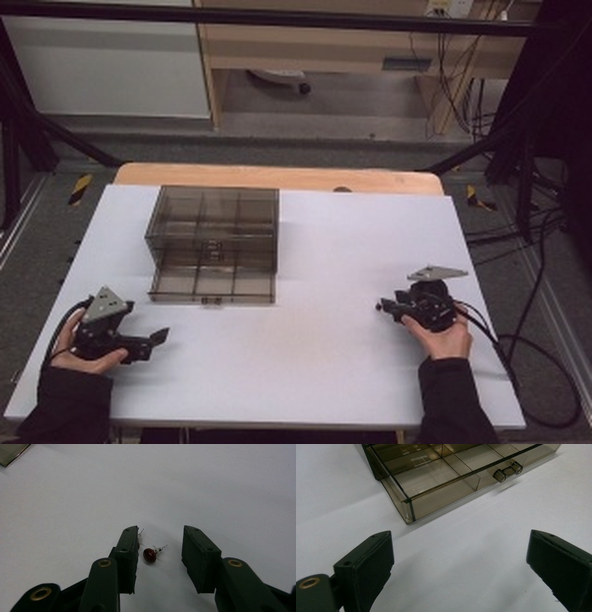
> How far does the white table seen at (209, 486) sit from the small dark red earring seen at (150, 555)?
8.9 cm
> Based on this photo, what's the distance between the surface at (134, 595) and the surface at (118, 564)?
4.8 cm
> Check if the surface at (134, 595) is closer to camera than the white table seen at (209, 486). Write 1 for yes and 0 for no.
1
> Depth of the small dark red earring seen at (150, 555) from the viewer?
11.1 cm
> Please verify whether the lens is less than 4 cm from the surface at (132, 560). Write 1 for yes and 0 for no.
0
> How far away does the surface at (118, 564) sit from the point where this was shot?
7.1 cm
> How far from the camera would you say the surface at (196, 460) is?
16.1 cm
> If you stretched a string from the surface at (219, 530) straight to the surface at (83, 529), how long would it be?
11.7 cm
